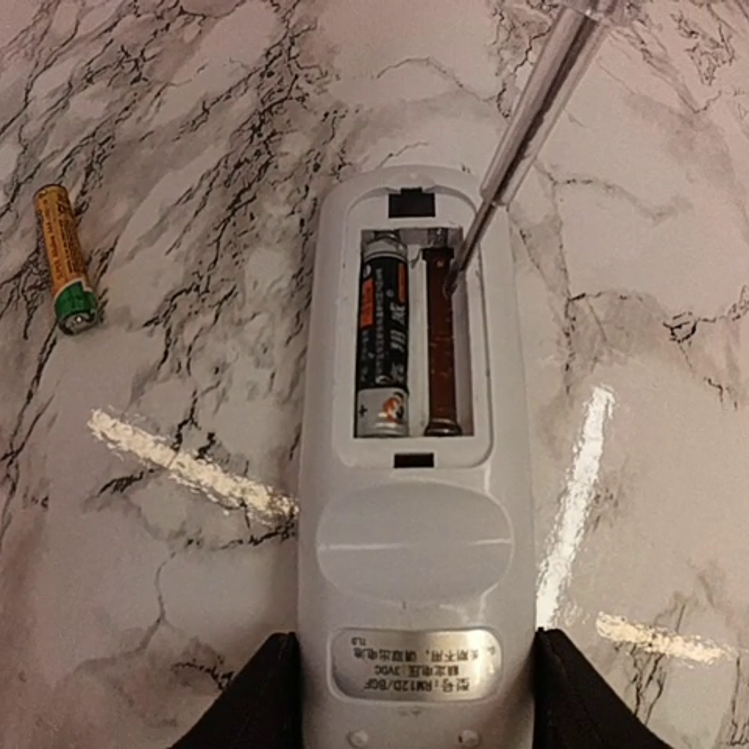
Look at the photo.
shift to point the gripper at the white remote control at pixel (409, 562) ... left 0 cm, up 3 cm
